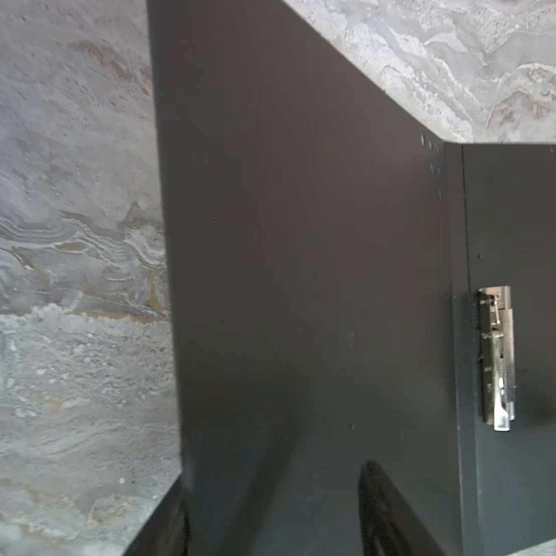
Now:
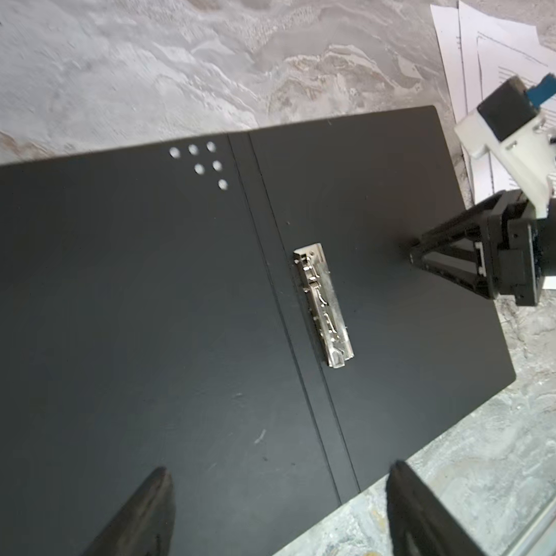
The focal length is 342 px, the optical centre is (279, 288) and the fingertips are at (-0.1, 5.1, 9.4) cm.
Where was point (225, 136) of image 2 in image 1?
[442, 144]
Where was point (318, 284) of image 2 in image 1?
[499, 332]
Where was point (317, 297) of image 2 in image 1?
[497, 345]
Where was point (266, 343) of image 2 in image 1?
[425, 377]
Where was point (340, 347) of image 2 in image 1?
[506, 410]
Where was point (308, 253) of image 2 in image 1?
[495, 295]
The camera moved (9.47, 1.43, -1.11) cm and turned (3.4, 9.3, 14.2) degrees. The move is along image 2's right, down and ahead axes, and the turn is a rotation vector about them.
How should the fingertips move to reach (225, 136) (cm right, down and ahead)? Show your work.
Match in image 1: (442, 144)
Lens distortion: small
Without the rotation = (442, 144) rotated by (-3.4, -9.3, -14.2) degrees = (342, 148)
Parallax in x = 342 - 225 = 117 px
Pixels from centre = 342 - 279 = 63 px
Depth = (focal length * move right - pixels from centre * move ahead) / parallax = (342 * 9.47 - 63 * (-1.11)) / 117 = (3238.74 - (-69.93)) / 117 = 3308.67 / 117 = 28.3 cm
Right of the camera ≈ -4.5 cm
Down from the camera ≈ -11.7 cm
From the fingertips = (right, down, depth) - fingertips = (-4.5, -11.7, 28.3) - (-0.1, 5.1, 9.4) = (-4.4, -16.8, 18.9) cm
If I closed now, would that point be between the fingertips? no
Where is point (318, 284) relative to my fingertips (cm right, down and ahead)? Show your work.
Match in image 1: (499, 332)
Lens distortion: small
Without the rotation = (499, 332) rotated by (-3.4, -9.3, -14.2) degrees = (435, 303)
Parallax in x = 435 - 318 = 117 px
Pixels from centre = 435 - 279 = 156 px
Depth = (focal length * move right - pixels from centre * move ahead) / parallax = (342 * 9.47 - 156 * (-1.11)) / 117 = (3238.74 - (-173.16)) / 117 = 3411.9 / 117 = 29.2 cm
Right of the camera = (x - centre x) * depth / focal length = (318 - 279) * 29.2 / 342 = 3.3 cm
Down from the camera = (y - centre y) * depth / focal length = (284 - 288) * 29.2 / 342 = -0.3 cm
From the fingertips = (right, down, depth) - fingertips = (3.3, -0.3, 29.2) - (-0.1, 5.1, 9.4) = (3.4, -5.4, 19.8) cm
If I closed now, would that point be between the fingertips? no
